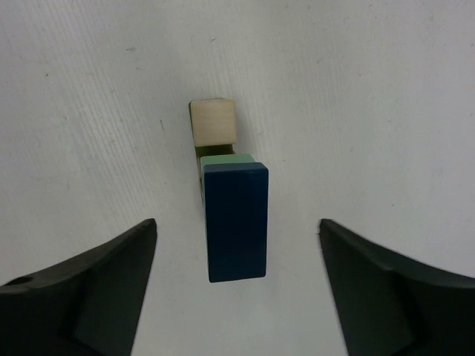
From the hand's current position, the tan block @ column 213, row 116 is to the left.
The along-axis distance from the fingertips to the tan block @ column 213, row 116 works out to 74 mm.
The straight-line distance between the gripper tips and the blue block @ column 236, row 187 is 17 mm.
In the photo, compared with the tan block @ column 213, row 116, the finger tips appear lower.
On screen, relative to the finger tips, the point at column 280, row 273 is lower.
